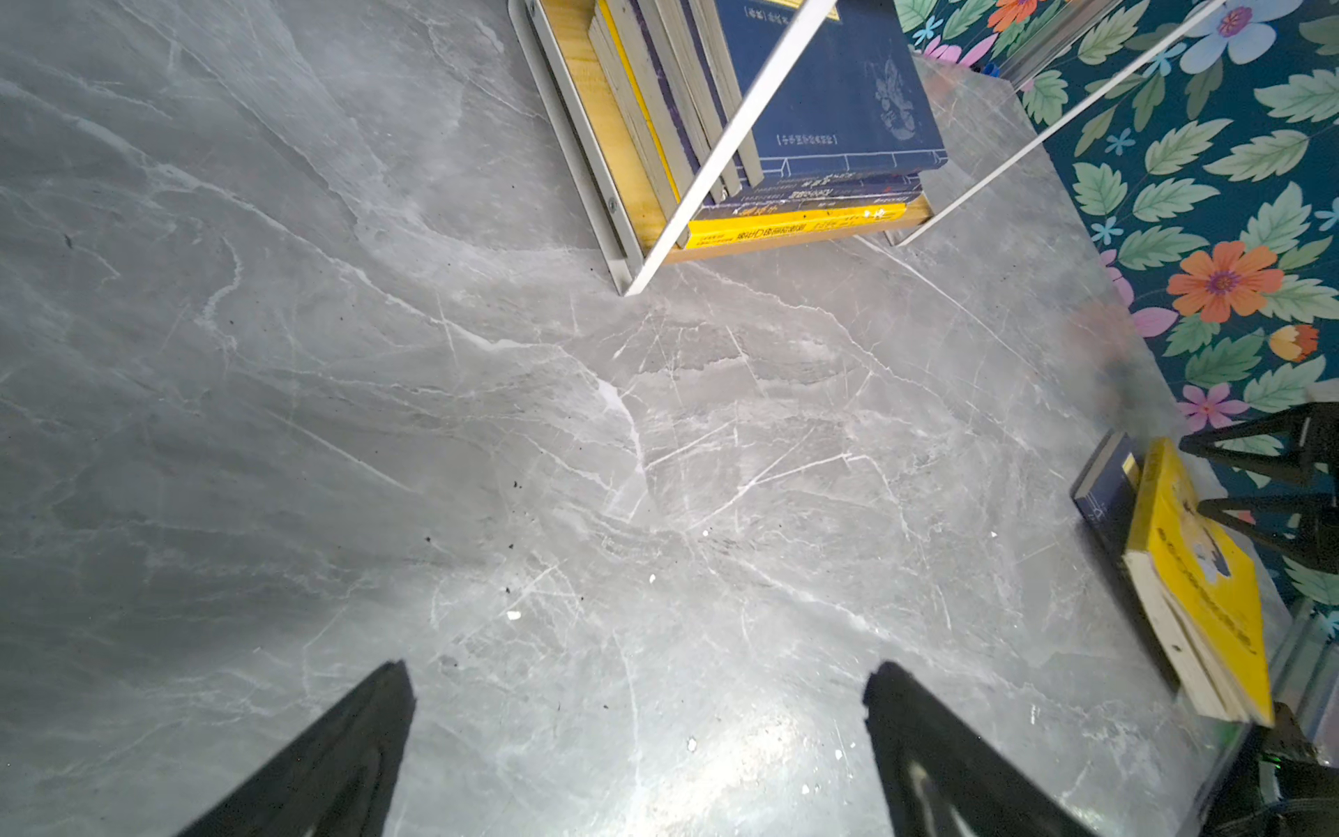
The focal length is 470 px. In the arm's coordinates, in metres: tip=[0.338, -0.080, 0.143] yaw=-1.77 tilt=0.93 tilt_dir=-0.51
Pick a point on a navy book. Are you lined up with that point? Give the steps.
Navy book: at (848, 120)
Spot straight below the gripper: (526, 665)
Gap right in the picture ≈ 0.141 m
Gap up in the picture ≈ 0.262 m
Picture right, in the arm's axes = (cos(yaw), sin(yaw)) = (cos(-1.77), sin(-1.77)) = (-0.198, -0.980)
Picture up, in the arm's axes = (-sin(yaw), cos(yaw)) = (0.980, -0.198)
Move = gap right × picture right + gap up × picture up = 0.141 × (-0.198, -0.980) + 0.262 × (0.980, -0.198) = (0.229, -0.190) m
New position = tip + move = (0.338, -0.080) + (0.229, -0.190) = (0.567, -0.270) m
Length of the move = √(0.229² + (-0.190)²) = 0.298 m
Lined up (within 0.02 m)? 0.298 ≥ 0.02, so no
